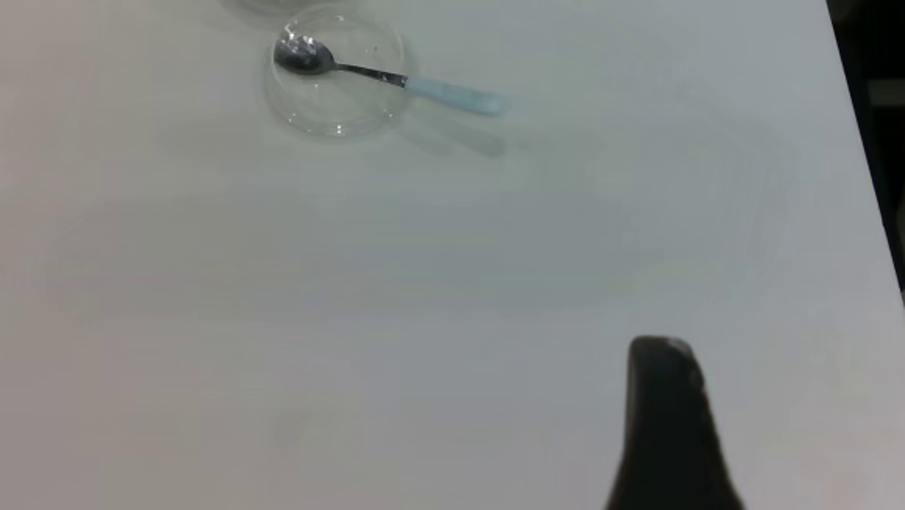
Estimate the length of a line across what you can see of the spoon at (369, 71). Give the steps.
Actual size ≈ 13.6 cm
Endpoints: (276, 48), (505, 105)
Size in pixels = √((505 - 276)² + (105 - 48)²) = 236 px
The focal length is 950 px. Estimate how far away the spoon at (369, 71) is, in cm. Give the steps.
Depth = focal length × actual size / size in pixels = 950 × 13.6 / 236 = 54.7 cm
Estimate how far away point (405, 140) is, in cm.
53.2
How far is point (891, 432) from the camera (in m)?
0.47
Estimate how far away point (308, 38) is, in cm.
56.2
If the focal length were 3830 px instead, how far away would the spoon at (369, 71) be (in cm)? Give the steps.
Depth = focal length × actual size / size in pixels = 3830 × 13.6 / 236 = 220.7 cm
